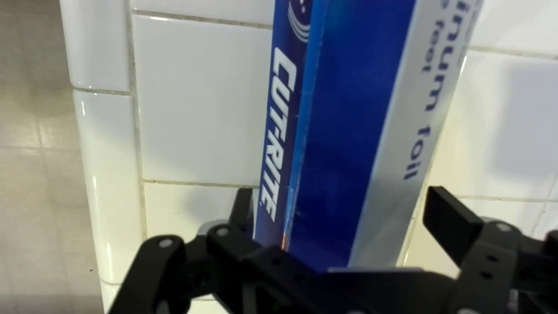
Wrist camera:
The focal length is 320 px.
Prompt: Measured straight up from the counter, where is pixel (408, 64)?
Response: 4.1 in

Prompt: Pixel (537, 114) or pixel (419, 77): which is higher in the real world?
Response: Pixel (419, 77)

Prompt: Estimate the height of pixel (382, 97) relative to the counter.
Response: 4.0 in

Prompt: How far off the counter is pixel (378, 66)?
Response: 3.9 in

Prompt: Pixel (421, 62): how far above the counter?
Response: 4.1 in

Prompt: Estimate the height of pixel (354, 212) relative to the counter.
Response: 3.9 in

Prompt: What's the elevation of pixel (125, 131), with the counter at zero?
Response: 0.0 in

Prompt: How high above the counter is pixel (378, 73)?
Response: 4.0 in

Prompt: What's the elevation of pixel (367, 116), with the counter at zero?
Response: 3.9 in

